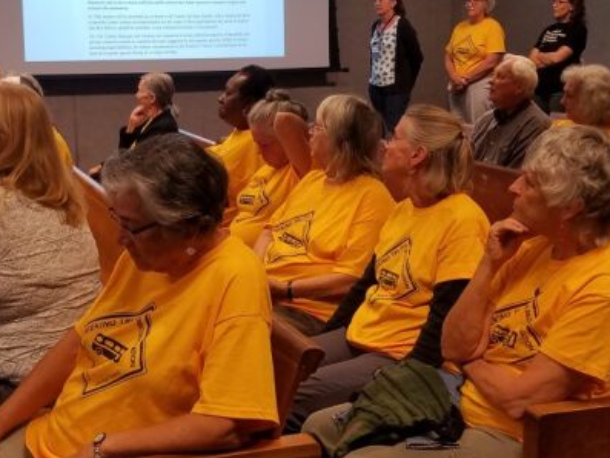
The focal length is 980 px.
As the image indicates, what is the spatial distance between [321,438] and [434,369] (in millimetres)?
295

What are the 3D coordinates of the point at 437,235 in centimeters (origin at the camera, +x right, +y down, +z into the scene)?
(31, 2, 239)

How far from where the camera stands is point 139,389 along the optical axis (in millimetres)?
1662

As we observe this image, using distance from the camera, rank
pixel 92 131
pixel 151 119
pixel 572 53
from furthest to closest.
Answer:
pixel 92 131 > pixel 572 53 > pixel 151 119

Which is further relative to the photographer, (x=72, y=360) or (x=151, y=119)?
(x=151, y=119)

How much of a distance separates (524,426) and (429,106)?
3.28ft

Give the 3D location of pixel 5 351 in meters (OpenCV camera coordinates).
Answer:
(-0.64, 0.26, 2.06)

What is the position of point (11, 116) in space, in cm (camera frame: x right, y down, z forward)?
(-64, -25, 209)

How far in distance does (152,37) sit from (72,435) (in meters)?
6.20

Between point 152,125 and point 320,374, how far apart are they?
228 centimetres

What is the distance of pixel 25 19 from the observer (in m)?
7.25

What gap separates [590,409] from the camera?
182 cm

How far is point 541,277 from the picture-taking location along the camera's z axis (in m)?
2.01

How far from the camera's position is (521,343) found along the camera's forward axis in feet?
6.59

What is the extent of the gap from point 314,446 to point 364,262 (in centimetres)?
134

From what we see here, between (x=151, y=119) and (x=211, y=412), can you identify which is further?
(x=151, y=119)

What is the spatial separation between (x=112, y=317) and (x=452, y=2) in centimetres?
764

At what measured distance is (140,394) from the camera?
1.66m

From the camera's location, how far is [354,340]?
2.53 m

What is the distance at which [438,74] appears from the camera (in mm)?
8997

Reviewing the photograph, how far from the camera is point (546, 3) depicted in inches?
323

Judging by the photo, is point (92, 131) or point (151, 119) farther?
point (92, 131)

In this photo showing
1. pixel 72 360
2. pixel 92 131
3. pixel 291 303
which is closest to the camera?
pixel 72 360
